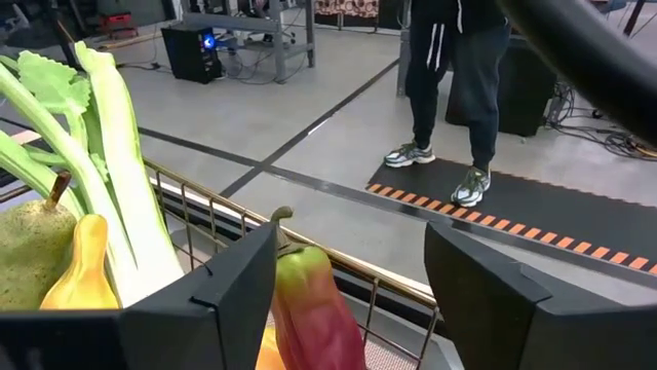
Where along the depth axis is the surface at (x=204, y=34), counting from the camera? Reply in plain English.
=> The camera depth at the surface at (x=204, y=34) is 3.19 metres.
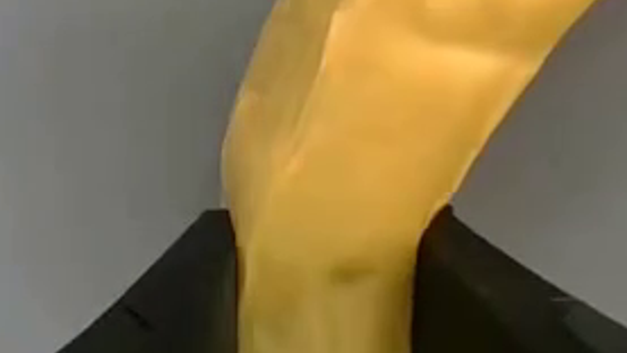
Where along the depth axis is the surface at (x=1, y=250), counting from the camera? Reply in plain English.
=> The camera depth at the surface at (x=1, y=250) is 0.14 metres.
